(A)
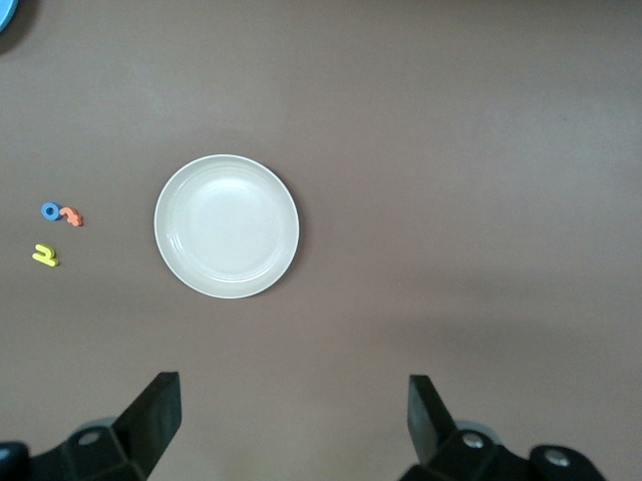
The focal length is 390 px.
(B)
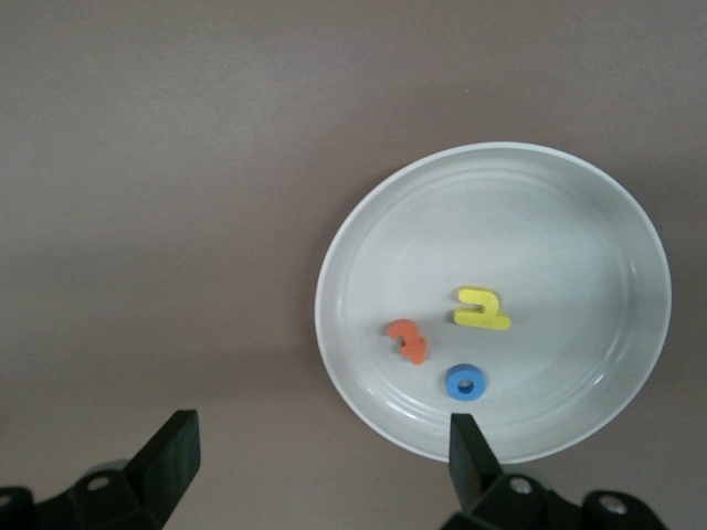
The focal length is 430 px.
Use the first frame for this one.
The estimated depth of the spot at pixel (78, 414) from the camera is 24.2 inches.
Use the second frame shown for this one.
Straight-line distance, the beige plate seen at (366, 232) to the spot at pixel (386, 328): 2.6 inches.
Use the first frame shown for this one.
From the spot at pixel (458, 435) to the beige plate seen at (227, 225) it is 18.9 inches.
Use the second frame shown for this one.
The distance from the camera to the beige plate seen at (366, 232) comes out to 9.9 inches.
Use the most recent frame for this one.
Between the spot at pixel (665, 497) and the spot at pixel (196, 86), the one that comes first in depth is the spot at pixel (196, 86).
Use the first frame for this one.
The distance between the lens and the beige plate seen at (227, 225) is 21.6 inches.
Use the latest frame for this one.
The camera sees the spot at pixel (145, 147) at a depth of 10.4 inches.
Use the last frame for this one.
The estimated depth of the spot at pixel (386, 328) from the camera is 10.8 inches.
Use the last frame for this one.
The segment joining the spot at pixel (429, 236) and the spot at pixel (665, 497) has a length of 9.9 inches.
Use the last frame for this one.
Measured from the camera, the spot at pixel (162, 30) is 9.6 inches away.
